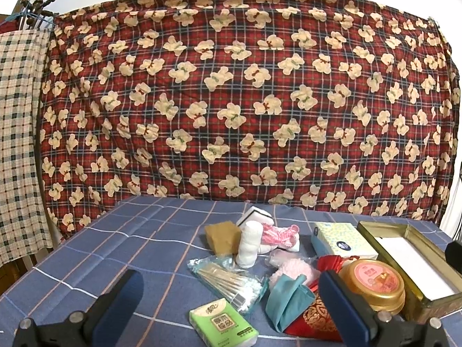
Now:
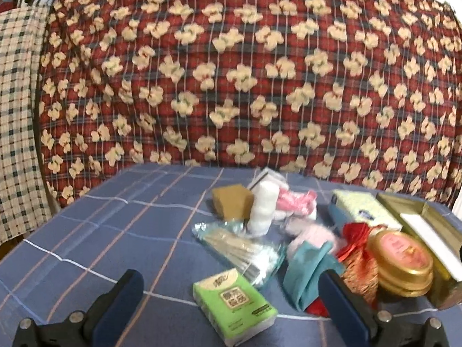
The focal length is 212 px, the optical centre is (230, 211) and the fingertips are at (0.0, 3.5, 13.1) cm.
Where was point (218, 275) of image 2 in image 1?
[210, 303]
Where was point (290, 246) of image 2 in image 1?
[271, 278]
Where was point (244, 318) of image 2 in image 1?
[231, 338]
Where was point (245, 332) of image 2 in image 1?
out of view
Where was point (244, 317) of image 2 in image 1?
[231, 337]
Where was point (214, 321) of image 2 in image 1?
[207, 341]
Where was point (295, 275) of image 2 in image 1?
[275, 303]
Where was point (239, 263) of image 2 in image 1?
[228, 293]
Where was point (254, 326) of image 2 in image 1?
[239, 344]
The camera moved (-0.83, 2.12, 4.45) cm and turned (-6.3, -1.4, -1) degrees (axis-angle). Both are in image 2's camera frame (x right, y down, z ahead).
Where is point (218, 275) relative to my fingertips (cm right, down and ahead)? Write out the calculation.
In image 1: (210, 303)
Lens distortion: small
With the camera's turn undone = (210, 303) rotated by (6.3, 1.4, 1) degrees = (215, 276)
Disparity in x = 215 - 218 = -3 px, too small to triangulate
Depth ≈ 19.9 cm
Right of the camera ≈ -1.1 cm
Down from the camera ≈ 6.2 cm
Offset = (right, down, depth) - fingertips = (-1.1, 6.2, 19.9) - (0.0, 3.5, 13.1) = (-1.1, 2.7, 6.8) cm
Between the fingers? no
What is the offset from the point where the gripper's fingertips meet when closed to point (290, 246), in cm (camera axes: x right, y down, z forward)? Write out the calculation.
In image 1: (271, 278)
Lens distortion: small
With the camera's turn undone = (271, 278) rotated by (6.3, 1.4, 1) degrees = (274, 254)
Disparity in x = 274 - 290 = -16 px
Pixels from centre = 274 - 230 = 44 px
Depth = (focal length · move right - pixels from centre · move ahead) / disparity = (212 · (-0.83) - 44 · 4.45) / (-16) = (-175.96 - 195.8) / (-16) = -371.76 / (-16) = 23.2 cm
Right of the camera ≈ 6.8 cm
Down from the camera ≈ 4.0 cm
Offset = (right, down, depth) - fingertips = (6.8, 4.0, 23.2) - (0.0, 3.5, 13.1) = (6.8, 0.5, 10.1) cm
Between the fingers? no
